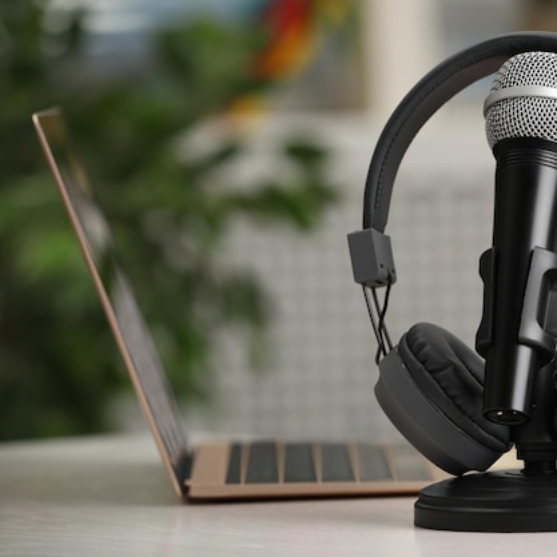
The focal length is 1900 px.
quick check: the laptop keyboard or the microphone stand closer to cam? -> microphone stand
